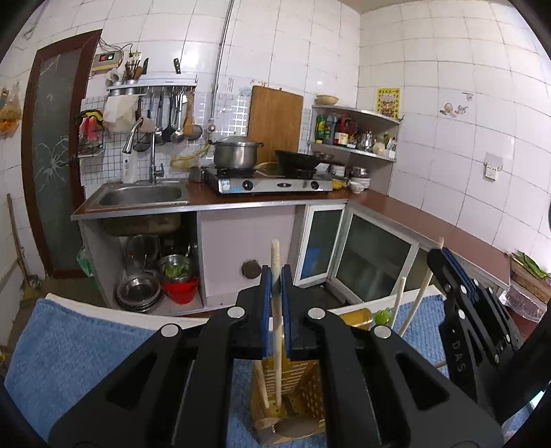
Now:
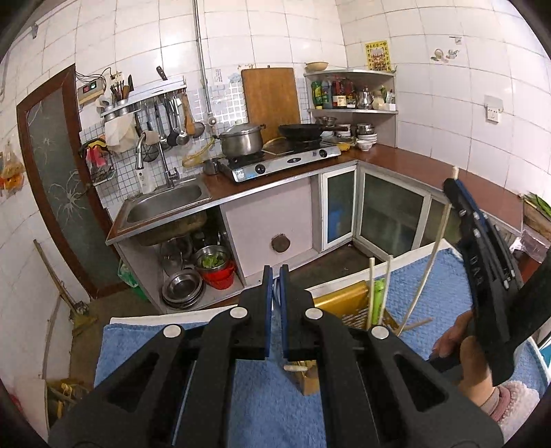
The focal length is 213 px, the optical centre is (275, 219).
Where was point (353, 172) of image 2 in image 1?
[341, 211]
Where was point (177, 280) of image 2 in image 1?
[135, 282]
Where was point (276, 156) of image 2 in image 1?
[266, 177]
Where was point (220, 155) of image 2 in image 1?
[210, 165]
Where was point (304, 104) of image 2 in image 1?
[305, 135]
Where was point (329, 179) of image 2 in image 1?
[315, 213]
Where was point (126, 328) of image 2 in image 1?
[58, 309]
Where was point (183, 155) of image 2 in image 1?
[173, 154]
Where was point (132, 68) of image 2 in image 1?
[151, 52]
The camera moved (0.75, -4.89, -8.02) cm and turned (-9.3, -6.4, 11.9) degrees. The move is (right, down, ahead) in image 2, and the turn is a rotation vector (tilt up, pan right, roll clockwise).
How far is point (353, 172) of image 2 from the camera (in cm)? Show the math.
In image 1: (341, 211)
Lens distortion: too large to triangulate
Estimated depth ≈ 130.4 cm
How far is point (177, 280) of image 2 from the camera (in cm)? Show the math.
In image 1: (135, 282)
Lens distortion: too large to triangulate
Estimated depth ≈ 125.1 cm
